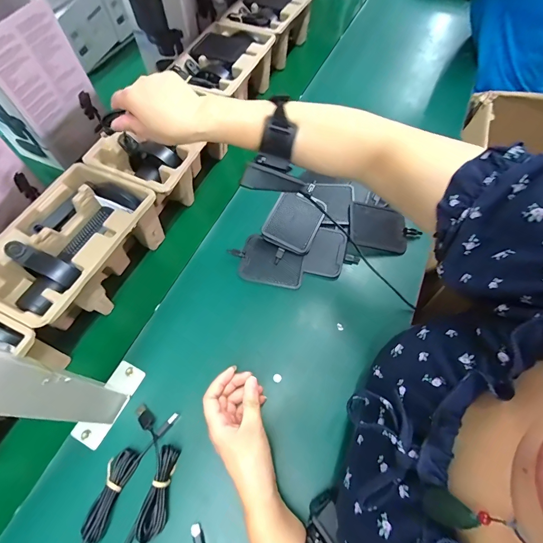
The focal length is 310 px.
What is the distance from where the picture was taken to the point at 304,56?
87.7 cm

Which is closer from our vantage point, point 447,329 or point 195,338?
point 447,329

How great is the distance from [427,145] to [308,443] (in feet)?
1.25

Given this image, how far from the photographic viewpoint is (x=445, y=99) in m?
0.85

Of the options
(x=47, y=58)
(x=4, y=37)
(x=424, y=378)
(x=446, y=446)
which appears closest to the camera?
(x=446, y=446)

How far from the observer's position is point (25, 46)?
473mm

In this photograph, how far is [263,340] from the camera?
474 millimetres

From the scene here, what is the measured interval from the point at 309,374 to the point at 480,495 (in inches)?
11.09

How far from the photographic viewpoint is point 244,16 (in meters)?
0.68

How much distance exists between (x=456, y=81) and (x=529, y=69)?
152mm

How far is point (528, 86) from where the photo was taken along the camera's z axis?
0.74 m

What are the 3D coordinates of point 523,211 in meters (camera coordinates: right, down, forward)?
(0.176, -0.042, 0.218)

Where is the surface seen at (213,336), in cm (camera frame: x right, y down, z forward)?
(-8.6, 9.6, 46.8)

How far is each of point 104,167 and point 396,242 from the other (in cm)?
46.3

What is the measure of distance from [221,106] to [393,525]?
0.40 meters

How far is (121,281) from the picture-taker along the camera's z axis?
1.705 feet

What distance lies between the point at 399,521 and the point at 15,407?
29.6cm

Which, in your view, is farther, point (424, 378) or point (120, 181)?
point (120, 181)

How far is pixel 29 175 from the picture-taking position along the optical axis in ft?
1.68

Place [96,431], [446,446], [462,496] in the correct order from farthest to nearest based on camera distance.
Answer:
[96,431] > [446,446] > [462,496]

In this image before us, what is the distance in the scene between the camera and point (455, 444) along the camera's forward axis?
0.706 feet

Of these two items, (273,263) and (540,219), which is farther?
(273,263)

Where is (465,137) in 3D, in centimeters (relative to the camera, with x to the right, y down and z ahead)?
(40.9, -28.3, 65.5)
